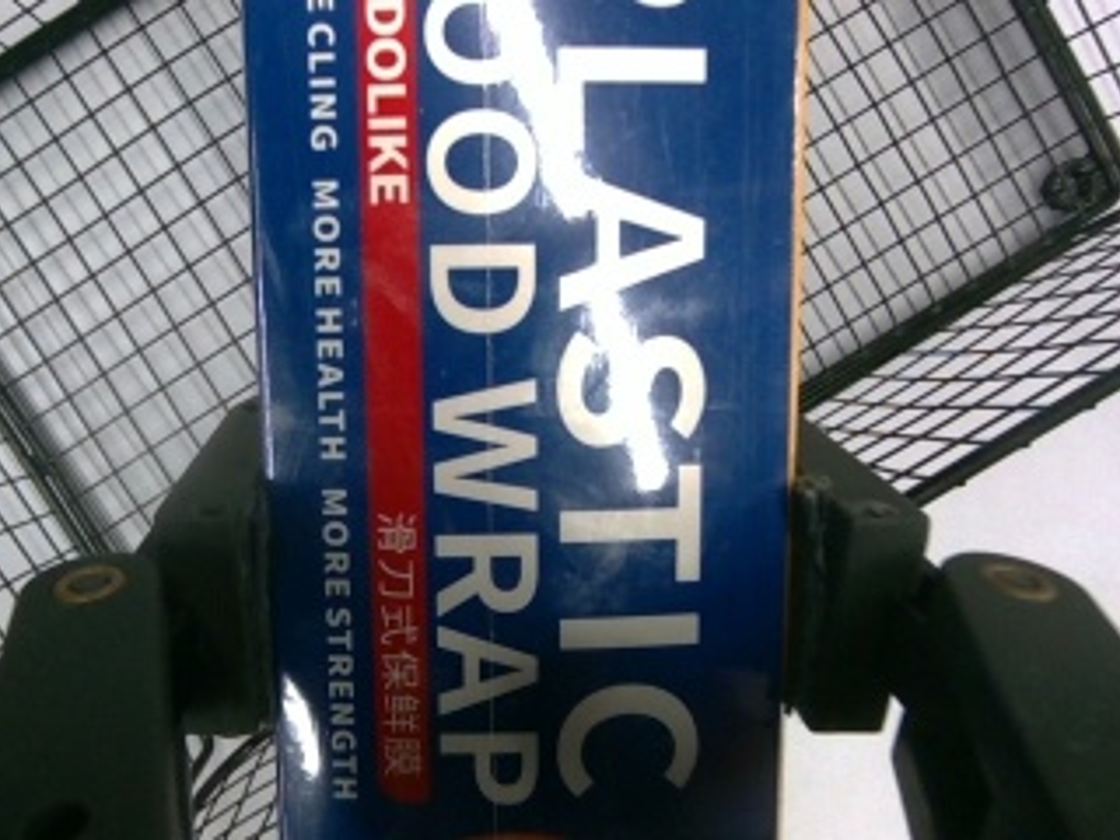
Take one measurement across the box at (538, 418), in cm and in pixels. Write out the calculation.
True size ~ 5.3 cm
Edges: (267, 418), (789, 418)
Size in pixels = 789 - 267 = 522 px
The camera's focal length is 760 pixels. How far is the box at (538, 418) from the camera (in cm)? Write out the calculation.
Distance from the camera = focal length * true size / size in pixels = 760 * 5.3 / 522 = 7.7 cm
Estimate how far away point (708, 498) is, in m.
0.078
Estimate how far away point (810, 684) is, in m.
0.079
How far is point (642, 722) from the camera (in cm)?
8.0
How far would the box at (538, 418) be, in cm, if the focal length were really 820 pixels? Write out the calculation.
Distance from the camera = focal length * true size / size in pixels = 820 * 5.3 / 522 = 8.3 cm
